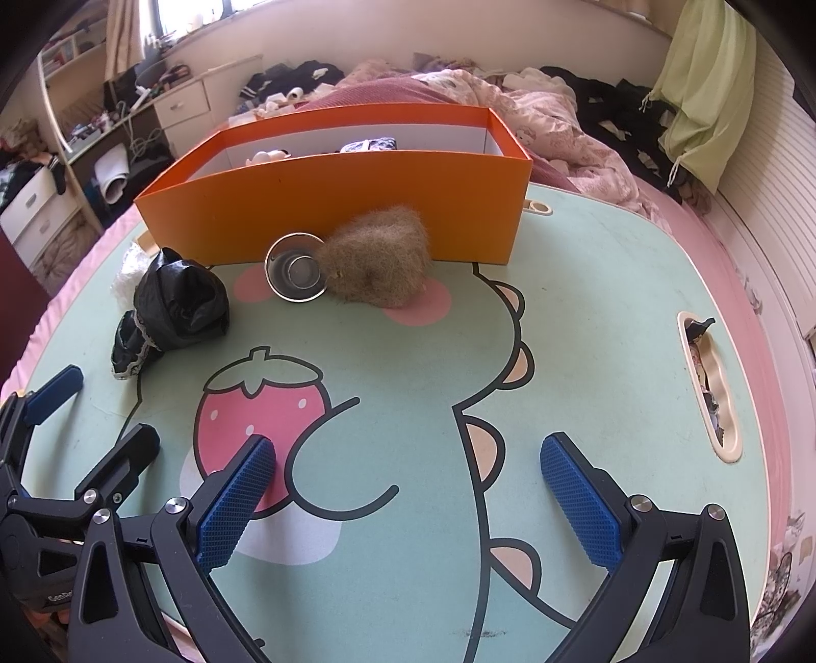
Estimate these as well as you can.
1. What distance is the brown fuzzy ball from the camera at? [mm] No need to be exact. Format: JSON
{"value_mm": 146}
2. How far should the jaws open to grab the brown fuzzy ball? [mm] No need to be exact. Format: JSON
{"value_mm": 56}
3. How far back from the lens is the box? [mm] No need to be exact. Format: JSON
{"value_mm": 132}
